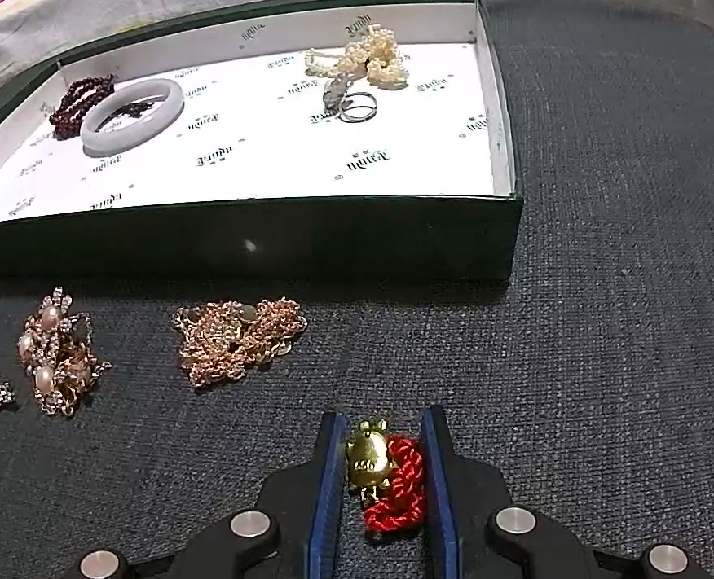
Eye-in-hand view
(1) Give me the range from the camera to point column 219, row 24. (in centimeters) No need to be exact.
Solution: I'd estimate 30 centimeters.
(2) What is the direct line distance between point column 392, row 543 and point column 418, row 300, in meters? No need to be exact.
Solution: 0.08 meters
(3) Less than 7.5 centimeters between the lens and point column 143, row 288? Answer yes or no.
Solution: No
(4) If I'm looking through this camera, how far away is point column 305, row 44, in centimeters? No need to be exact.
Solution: It's roughly 30 centimeters from the lens.
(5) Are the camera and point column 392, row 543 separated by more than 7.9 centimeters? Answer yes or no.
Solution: Yes
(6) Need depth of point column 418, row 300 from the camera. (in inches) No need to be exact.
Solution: 6 inches from the camera.
